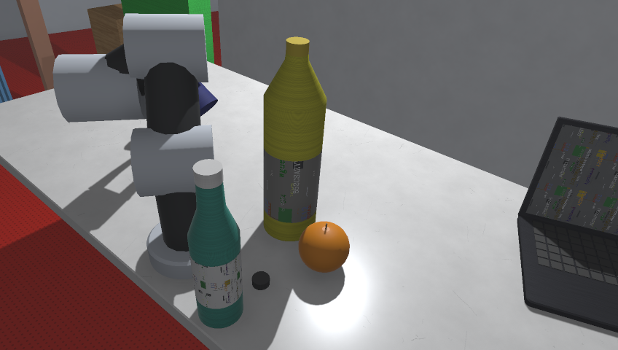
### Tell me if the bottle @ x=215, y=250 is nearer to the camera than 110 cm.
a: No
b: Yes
b

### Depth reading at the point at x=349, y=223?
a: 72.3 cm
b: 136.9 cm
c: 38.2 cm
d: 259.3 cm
a

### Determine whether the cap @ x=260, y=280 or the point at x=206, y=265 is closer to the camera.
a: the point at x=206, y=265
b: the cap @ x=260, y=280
a

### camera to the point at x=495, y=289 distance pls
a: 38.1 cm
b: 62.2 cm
b

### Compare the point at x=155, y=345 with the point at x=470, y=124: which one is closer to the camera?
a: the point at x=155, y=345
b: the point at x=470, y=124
b

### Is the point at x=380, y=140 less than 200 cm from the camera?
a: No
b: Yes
b

